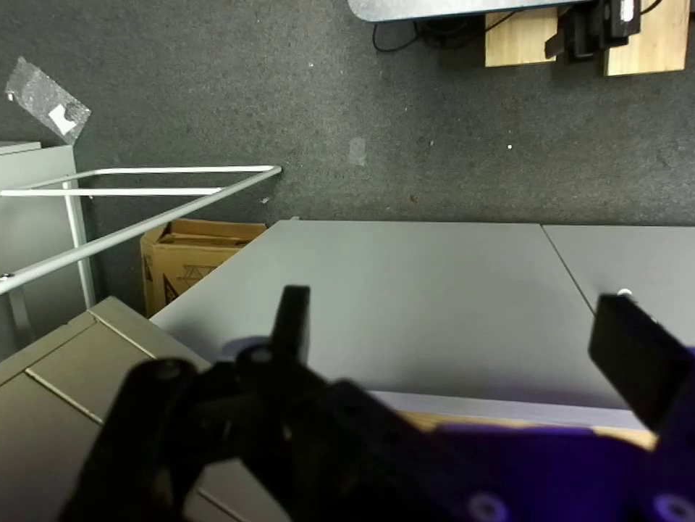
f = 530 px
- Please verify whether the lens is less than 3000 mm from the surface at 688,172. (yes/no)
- Yes.
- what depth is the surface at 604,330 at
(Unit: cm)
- Its depth is about 15.6 cm.
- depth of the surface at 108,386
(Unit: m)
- Somewhere near 0.354 m.
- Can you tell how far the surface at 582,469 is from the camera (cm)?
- It's roughly 8.8 cm from the lens.
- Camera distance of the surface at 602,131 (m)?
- Its depth is about 1.064 m.
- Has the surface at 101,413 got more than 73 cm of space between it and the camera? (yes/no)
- No.
